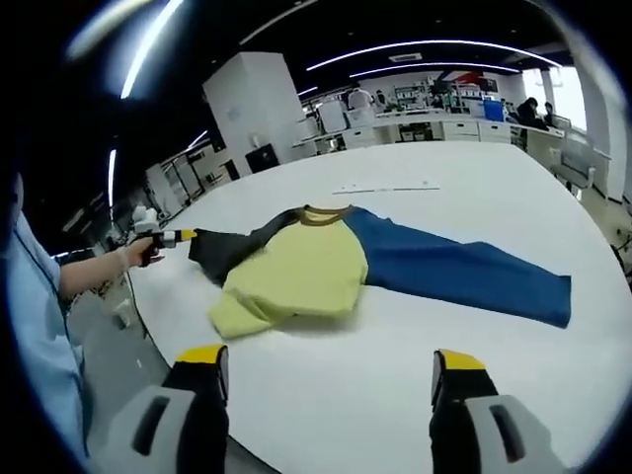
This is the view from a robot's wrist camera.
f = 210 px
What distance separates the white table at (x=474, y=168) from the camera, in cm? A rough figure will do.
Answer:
47 centimeters
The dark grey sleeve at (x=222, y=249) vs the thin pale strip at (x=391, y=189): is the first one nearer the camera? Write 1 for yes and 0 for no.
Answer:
1
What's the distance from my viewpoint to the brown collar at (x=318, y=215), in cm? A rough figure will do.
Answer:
47 centimeters
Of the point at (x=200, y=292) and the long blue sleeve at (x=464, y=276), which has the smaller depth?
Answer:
The long blue sleeve at (x=464, y=276)
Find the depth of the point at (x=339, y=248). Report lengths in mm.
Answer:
351 millimeters
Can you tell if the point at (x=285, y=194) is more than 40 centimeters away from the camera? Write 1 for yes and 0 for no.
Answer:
1
